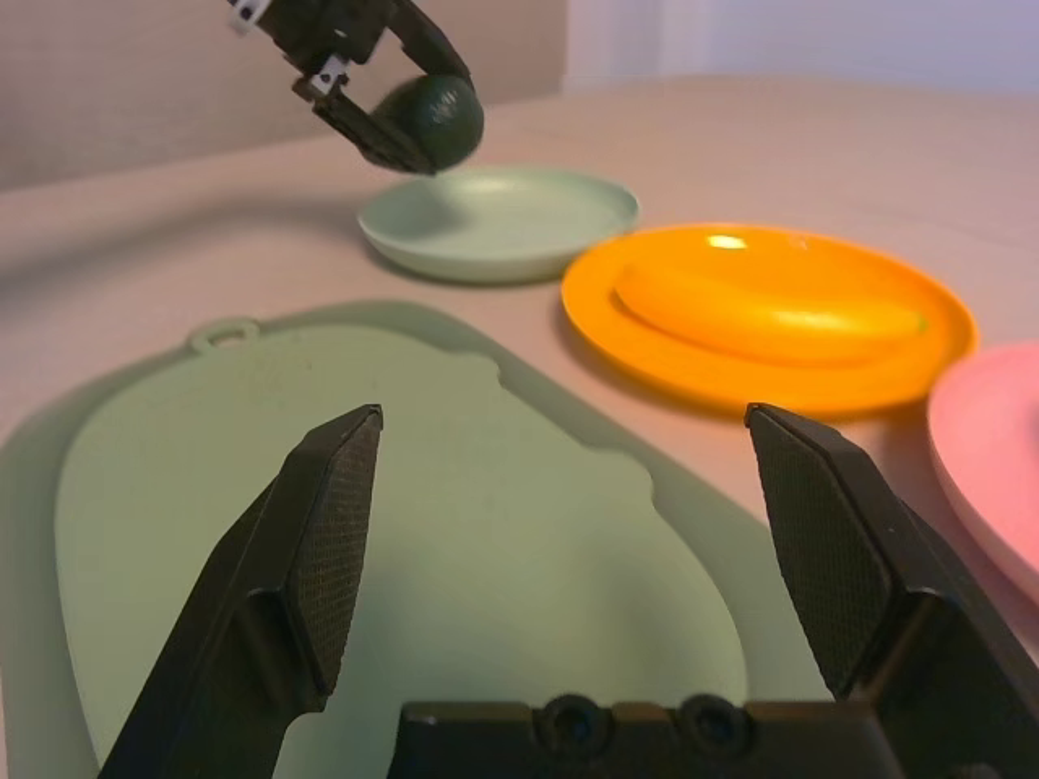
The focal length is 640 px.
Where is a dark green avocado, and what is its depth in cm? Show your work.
Location: (434, 109)
Opposite edges: (404, 85), (477, 148)
Size in pixels = sqrt((477 - 404)**2 + (148 - 85)**2) = 96 px
True size ~ 5.8 cm
Distance from the camera = focal length * true size / size in pixels = 640 * 5.8 / 96 = 38.7 cm
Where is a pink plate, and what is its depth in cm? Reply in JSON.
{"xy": [982, 413], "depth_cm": 26.8}
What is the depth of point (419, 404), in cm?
30.9
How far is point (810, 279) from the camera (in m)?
0.39
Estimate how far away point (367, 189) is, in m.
0.61
